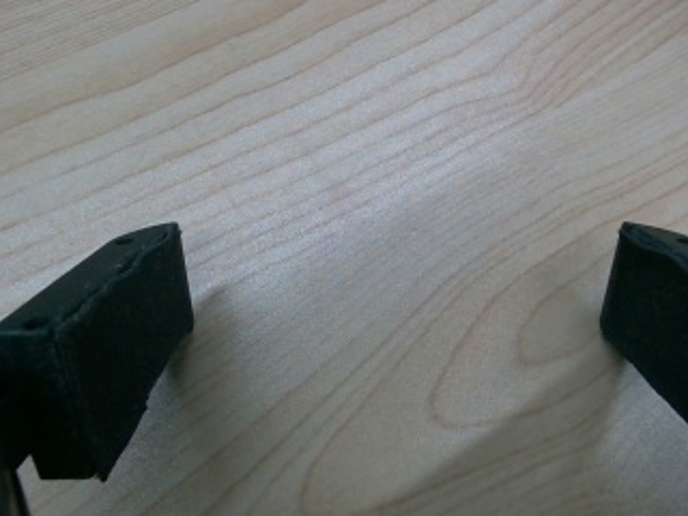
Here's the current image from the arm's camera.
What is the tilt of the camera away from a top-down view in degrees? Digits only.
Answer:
22
